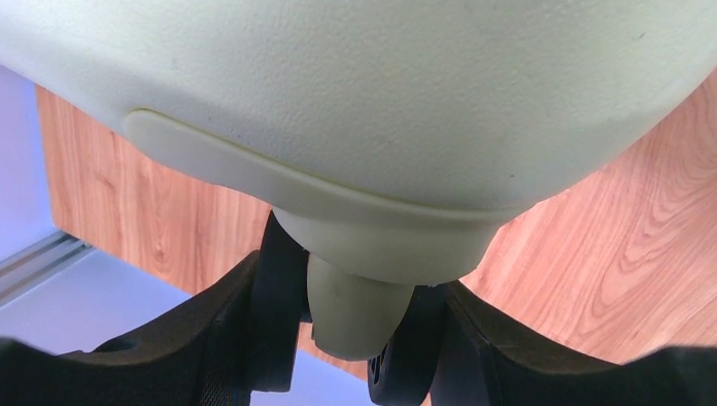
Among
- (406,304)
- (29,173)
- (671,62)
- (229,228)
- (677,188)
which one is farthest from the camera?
(29,173)

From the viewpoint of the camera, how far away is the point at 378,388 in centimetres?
11.9

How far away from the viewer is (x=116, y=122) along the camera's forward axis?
0.240 feet

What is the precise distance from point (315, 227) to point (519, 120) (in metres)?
0.04

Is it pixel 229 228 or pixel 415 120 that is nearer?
pixel 415 120

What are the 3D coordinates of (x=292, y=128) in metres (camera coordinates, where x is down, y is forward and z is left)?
(-0.011, 0.065, 0.010)

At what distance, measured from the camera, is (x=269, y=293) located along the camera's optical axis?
0.10 meters

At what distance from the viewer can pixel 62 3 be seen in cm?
6.0

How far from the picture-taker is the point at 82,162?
446 mm

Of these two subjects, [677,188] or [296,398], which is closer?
[677,188]

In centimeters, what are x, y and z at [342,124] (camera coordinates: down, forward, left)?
(-1.1, 6.3, 0.2)

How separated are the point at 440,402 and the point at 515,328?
0.03m

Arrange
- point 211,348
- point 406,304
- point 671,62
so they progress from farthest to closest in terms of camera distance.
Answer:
1. point 406,304
2. point 211,348
3. point 671,62

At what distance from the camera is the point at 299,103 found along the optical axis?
0.06 metres

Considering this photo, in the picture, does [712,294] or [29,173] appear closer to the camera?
[712,294]

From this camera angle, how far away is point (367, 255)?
85mm

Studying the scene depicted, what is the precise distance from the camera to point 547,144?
0.07m

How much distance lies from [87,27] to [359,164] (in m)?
0.04

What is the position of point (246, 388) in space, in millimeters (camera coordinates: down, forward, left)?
(48, 114, 29)

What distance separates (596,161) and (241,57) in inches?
2.21

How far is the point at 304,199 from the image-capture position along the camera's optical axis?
76 millimetres

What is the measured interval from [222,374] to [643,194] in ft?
0.94

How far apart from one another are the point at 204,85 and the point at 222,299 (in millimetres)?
57
